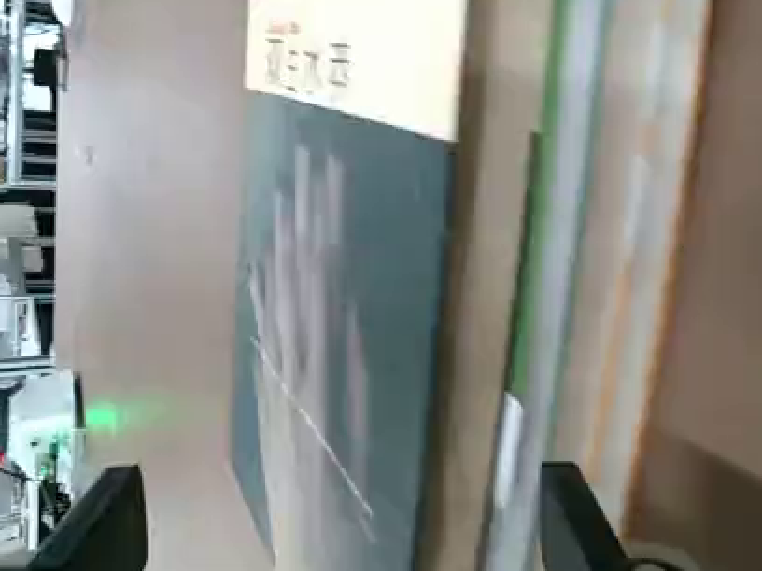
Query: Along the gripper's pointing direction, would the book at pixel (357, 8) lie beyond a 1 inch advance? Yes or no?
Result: Yes.
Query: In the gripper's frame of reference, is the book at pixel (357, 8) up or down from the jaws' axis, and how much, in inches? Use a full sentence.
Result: The up/down offset of the book at pixel (357, 8) from the tool axis, in the tool frame, is 4.1 inches up.
